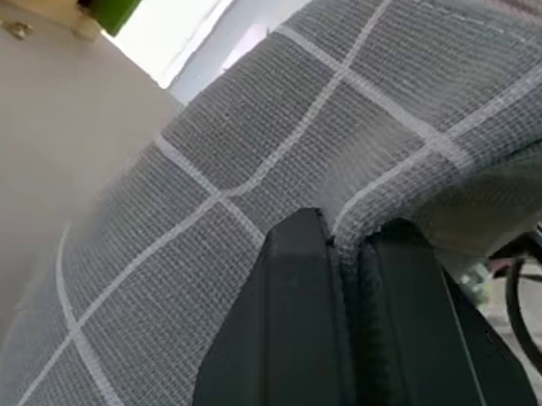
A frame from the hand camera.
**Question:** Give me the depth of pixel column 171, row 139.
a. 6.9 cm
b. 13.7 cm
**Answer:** b

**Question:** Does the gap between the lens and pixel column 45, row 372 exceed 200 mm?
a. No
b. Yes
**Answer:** a

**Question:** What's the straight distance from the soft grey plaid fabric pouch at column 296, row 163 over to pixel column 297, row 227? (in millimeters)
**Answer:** 29 mm

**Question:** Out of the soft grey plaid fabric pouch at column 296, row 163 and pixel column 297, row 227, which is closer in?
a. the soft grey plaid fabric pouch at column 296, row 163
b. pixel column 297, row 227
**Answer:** b

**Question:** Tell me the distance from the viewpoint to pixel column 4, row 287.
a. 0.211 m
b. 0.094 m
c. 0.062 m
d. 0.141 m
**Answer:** a

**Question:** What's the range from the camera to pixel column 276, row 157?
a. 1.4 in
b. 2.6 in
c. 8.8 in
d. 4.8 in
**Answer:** d

